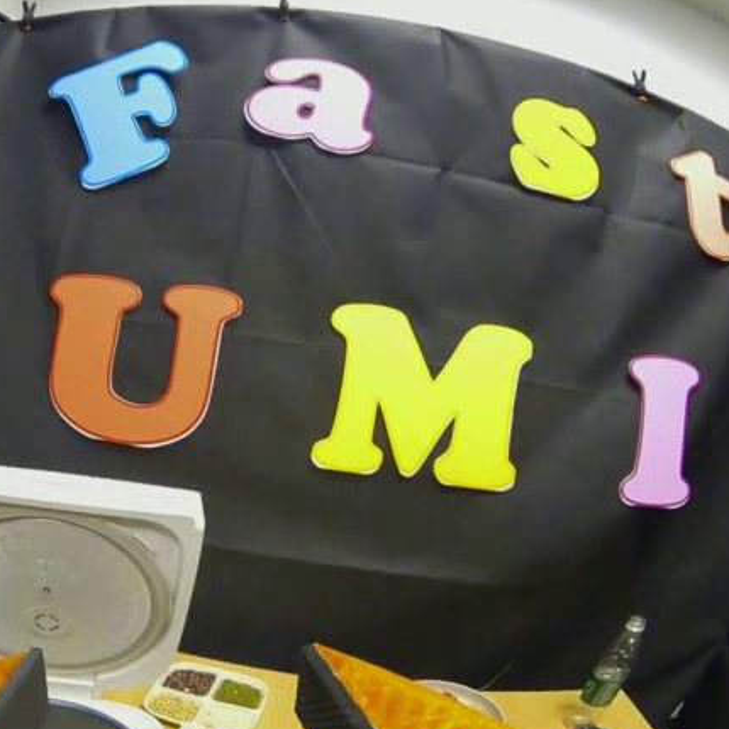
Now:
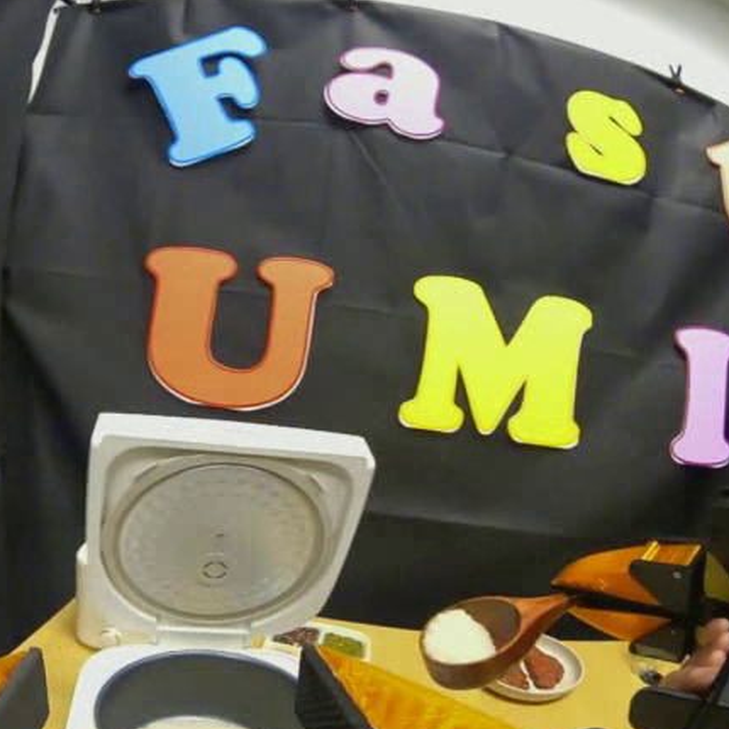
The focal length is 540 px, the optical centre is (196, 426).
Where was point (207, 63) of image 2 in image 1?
[127, 80]
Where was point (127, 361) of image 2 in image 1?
[30, 394]
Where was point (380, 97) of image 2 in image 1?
[305, 110]
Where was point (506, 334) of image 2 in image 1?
[433, 367]
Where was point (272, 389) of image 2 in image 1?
[174, 425]
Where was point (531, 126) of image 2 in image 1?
[471, 138]
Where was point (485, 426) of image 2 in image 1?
[408, 467]
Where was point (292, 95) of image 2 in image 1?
[212, 111]
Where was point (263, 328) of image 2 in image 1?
[167, 360]
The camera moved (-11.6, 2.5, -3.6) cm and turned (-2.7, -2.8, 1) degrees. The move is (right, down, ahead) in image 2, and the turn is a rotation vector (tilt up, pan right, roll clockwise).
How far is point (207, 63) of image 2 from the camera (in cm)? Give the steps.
Same point in image 1: (127, 80)
Lens distortion: too large to triangulate
Depth: about 79.5 cm
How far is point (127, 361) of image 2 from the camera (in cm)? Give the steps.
Same point in image 1: (30, 394)
Lens distortion: too large to triangulate
Depth: about 88.7 cm
